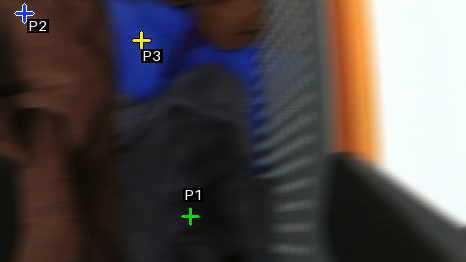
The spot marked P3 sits 9 inches from the gripper's fingertips.
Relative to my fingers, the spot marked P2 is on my left.
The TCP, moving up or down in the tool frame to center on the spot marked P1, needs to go 4 inches down.
